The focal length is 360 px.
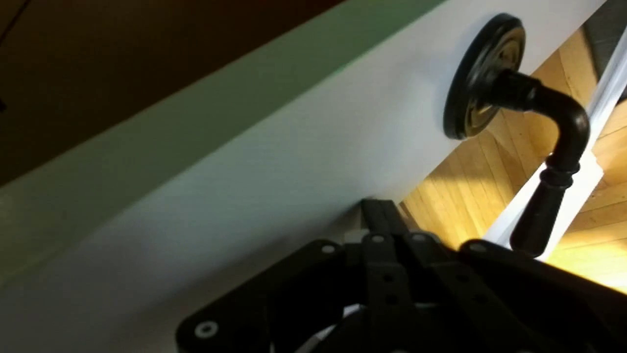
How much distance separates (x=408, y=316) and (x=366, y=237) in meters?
0.049

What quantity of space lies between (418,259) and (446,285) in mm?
20

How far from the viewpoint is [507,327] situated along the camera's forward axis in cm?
7.7

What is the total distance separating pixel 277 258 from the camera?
0.475ft

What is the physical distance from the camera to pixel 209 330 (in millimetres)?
85

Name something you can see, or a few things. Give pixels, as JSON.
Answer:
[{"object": "dark lever handle", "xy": [574, 130]}]

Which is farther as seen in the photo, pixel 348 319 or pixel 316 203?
pixel 316 203

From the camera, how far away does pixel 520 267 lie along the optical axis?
10.9cm

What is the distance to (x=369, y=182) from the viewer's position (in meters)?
0.166

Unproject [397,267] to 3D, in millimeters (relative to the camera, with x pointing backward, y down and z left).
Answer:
(-103, 25, -23)

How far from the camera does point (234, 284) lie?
0.437 feet

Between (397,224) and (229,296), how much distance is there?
0.072 meters

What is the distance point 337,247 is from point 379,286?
0.028m

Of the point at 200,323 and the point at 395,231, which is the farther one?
the point at 395,231

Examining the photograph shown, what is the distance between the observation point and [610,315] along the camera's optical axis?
3.58 inches

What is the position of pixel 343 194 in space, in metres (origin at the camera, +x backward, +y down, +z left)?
(-0.156, 0.007, -0.012)

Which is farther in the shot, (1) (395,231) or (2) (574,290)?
(1) (395,231)

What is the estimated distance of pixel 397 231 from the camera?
0.136 m
